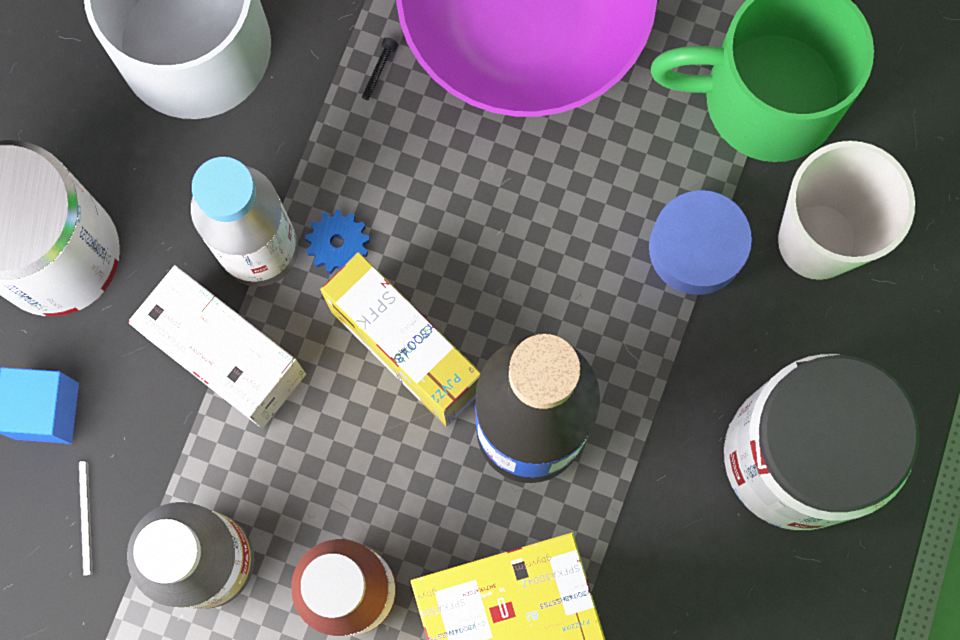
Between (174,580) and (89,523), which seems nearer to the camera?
(174,580)

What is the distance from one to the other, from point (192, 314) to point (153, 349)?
0.067 m

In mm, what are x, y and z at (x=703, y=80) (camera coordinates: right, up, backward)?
(127, 136, -957)

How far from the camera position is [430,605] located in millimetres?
727

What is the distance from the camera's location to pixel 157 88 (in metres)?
0.930

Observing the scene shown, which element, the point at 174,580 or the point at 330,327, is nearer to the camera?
the point at 174,580

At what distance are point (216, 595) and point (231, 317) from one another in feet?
0.485

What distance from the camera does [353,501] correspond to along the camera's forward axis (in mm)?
940

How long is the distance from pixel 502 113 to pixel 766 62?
16.3 cm

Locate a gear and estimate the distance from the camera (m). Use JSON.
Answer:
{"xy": [329, 233], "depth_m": 0.960}

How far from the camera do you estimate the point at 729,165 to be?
97.4 cm

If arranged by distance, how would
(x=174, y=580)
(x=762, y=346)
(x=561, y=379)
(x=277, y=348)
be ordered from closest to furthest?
(x=561, y=379), (x=174, y=580), (x=277, y=348), (x=762, y=346)

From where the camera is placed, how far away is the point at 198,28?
987 millimetres

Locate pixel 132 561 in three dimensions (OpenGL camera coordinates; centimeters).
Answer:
(-17.3, -12.0, -84.1)

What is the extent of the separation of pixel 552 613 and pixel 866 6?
0.455 metres

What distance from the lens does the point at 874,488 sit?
2.709 ft

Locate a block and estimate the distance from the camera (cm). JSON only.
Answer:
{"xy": [37, 405], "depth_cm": 90.7}

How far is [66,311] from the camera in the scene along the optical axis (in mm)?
949

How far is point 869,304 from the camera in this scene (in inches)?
37.86
